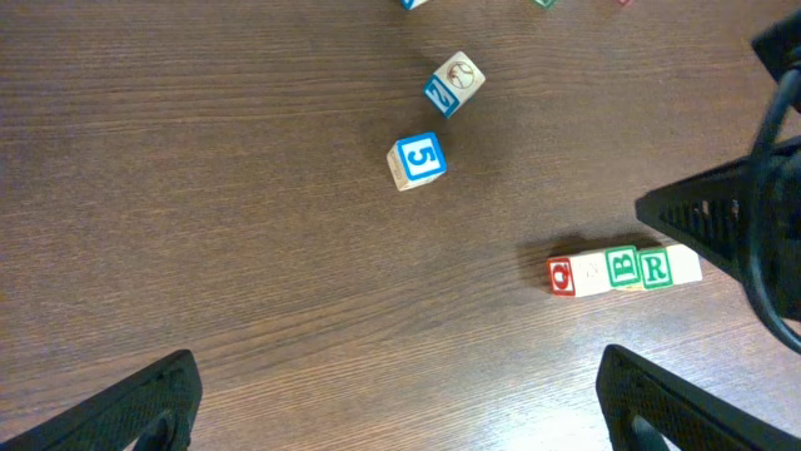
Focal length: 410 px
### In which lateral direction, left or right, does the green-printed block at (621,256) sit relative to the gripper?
right

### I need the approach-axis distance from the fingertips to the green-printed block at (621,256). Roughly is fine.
about 20 cm

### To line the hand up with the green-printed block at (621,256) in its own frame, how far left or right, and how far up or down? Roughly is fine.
17 cm right / 8 cm down

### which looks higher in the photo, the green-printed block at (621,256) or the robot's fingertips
the green-printed block at (621,256)

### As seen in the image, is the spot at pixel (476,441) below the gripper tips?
yes

